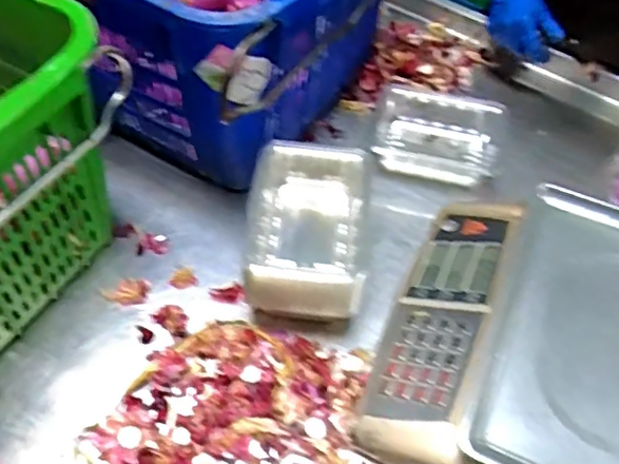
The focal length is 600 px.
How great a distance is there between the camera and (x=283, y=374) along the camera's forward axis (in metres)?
0.64

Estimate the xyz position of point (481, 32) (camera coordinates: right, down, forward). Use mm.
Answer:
(285, -332, 998)

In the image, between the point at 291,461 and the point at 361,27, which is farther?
the point at 361,27

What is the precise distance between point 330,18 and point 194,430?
473 mm

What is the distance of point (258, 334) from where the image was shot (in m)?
0.67

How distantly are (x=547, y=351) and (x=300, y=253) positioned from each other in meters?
0.27

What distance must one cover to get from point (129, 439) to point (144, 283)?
190 millimetres

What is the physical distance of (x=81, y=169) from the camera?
61.7 cm

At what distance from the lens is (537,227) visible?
0.64 metres

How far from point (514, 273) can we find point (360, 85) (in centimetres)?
40.8

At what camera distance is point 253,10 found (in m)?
0.54

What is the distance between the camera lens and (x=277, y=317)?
27.24 inches

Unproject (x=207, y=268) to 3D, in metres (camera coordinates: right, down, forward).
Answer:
(-0.124, 0.044, 0.727)

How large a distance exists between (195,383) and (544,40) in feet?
2.10

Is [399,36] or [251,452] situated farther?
[399,36]

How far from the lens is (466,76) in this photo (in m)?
0.94

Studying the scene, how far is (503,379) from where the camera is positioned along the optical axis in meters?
0.55

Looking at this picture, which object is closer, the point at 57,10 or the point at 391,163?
the point at 57,10

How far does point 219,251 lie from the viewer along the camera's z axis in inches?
28.94

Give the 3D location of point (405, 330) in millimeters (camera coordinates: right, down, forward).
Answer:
(103, 106, 645)

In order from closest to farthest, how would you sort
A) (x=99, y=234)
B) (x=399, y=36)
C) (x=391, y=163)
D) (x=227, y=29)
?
1. (x=227, y=29)
2. (x=99, y=234)
3. (x=391, y=163)
4. (x=399, y=36)

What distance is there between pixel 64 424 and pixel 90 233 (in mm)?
212

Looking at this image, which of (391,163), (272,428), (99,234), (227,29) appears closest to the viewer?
(227,29)
